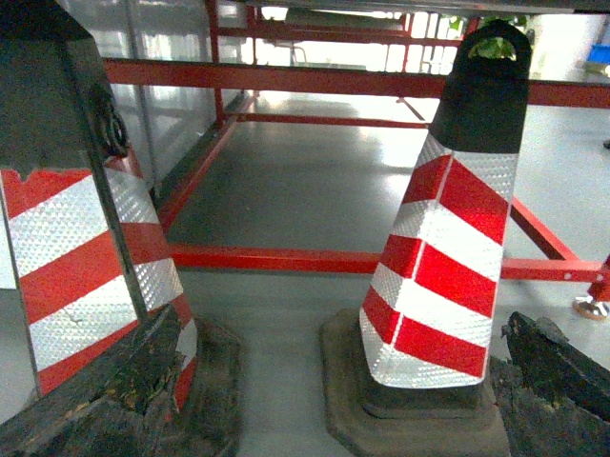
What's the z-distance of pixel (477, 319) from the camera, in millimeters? The depth is 603 millimeters.
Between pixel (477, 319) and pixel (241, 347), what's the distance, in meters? Close to 0.485 meters.
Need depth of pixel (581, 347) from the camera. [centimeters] Looks like 88.8 centimeters.
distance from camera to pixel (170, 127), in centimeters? It's about 140.4 centimeters away.
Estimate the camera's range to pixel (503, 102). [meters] Estimated at 0.475 meters.
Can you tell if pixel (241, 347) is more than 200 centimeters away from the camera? Nope.
